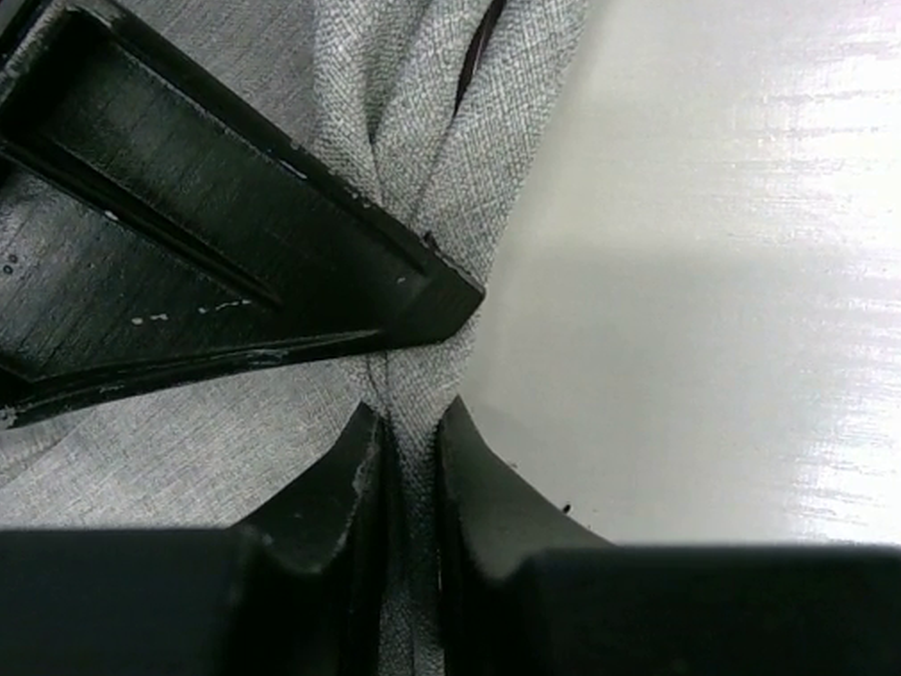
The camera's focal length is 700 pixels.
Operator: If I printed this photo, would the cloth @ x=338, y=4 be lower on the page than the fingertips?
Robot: No.
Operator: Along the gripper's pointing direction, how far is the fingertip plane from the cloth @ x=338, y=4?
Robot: Around 0.048 meters forward.
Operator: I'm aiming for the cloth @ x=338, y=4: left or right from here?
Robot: Left!
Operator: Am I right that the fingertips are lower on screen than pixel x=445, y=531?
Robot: No.
